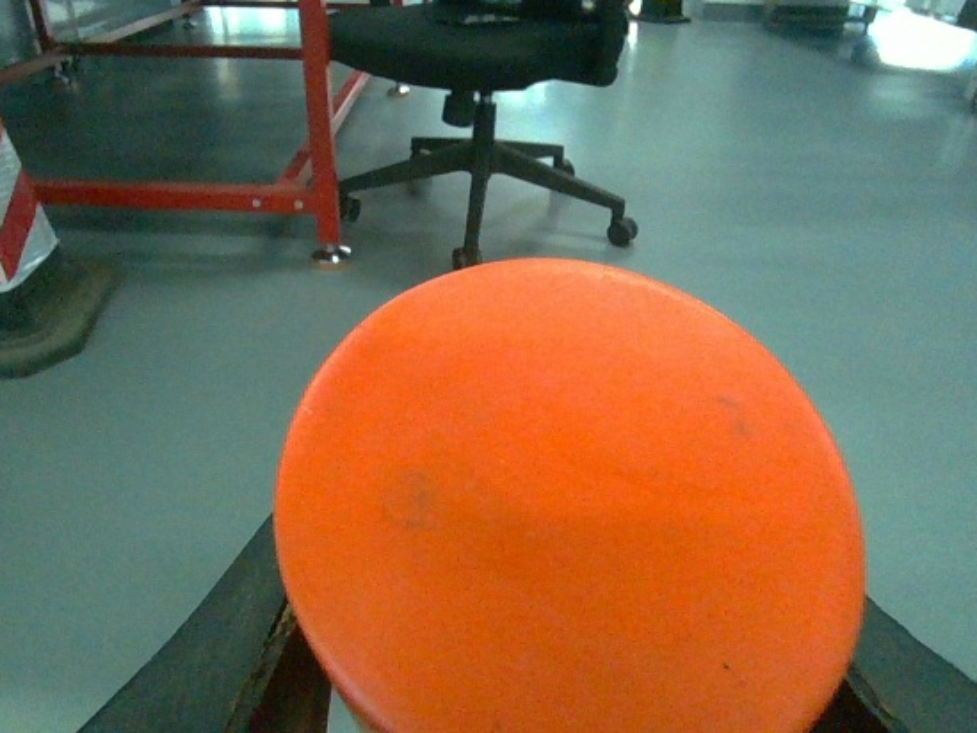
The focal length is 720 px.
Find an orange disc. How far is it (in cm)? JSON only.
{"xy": [572, 502], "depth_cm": 6.1}
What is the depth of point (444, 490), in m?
0.062
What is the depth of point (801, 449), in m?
0.061
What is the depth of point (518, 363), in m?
0.063
